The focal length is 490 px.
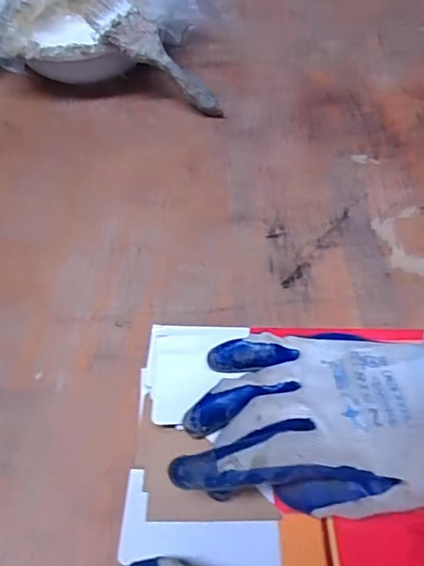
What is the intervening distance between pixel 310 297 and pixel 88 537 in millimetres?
218

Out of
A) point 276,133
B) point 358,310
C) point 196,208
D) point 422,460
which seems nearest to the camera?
point 422,460

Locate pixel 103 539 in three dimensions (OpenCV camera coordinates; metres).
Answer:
(-0.063, 0.147, 0.299)

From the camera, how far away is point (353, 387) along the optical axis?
265mm

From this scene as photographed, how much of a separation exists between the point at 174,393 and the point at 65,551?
0.346 ft

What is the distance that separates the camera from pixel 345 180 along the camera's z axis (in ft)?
1.493

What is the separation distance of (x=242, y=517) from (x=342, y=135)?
364 millimetres

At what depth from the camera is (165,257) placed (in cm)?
41.3

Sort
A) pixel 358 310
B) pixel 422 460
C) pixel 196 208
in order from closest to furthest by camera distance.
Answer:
pixel 422 460 < pixel 358 310 < pixel 196 208

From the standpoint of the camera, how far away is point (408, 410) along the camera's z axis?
253mm

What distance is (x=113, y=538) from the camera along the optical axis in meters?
0.298

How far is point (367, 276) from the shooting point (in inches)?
15.46

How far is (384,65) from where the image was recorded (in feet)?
1.830

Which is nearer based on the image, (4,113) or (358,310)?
(358,310)

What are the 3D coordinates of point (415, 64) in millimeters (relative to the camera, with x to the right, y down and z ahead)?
(238, -256, 555)

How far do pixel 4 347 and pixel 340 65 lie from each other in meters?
0.473

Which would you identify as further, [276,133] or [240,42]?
[240,42]

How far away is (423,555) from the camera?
0.849 ft

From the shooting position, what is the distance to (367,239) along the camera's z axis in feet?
1.353

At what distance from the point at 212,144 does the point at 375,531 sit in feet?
1.198

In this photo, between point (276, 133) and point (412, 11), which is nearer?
point (276, 133)

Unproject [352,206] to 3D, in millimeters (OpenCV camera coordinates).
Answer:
(125, -69, 434)
